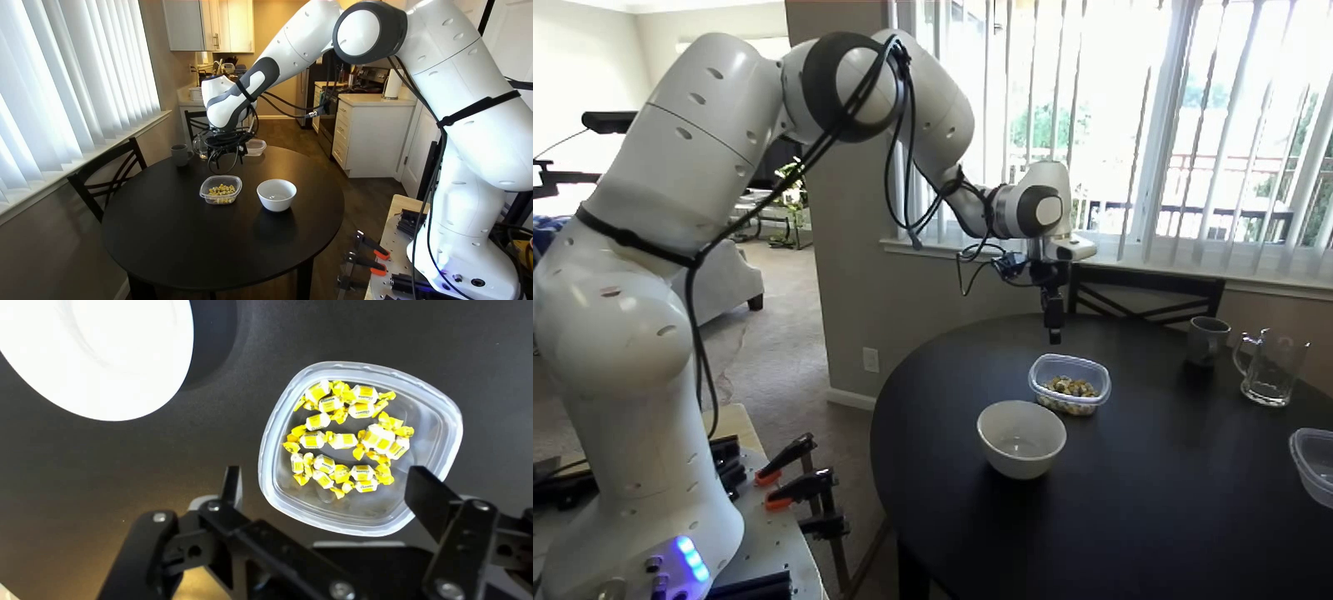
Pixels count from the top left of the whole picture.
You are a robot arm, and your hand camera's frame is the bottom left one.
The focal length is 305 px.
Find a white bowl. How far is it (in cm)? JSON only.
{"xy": [125, 395], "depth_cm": 28.5}
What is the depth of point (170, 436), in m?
0.362
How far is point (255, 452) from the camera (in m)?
0.361
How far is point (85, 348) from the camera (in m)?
0.302
